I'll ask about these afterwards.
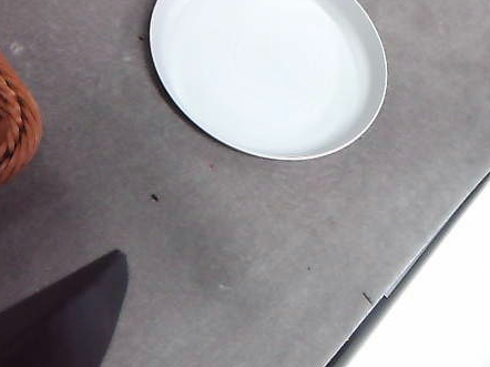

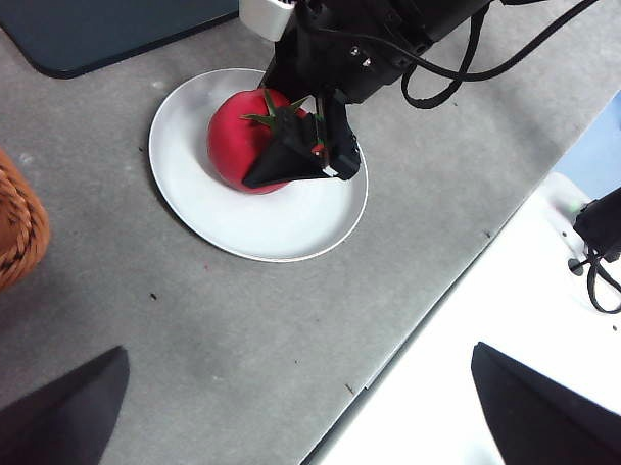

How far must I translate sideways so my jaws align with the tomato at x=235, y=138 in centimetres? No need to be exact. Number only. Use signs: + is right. -5
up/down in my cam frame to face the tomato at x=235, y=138 up
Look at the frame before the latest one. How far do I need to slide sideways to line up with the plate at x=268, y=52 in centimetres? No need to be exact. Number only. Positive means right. -4
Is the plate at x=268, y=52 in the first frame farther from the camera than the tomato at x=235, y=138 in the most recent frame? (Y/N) Y
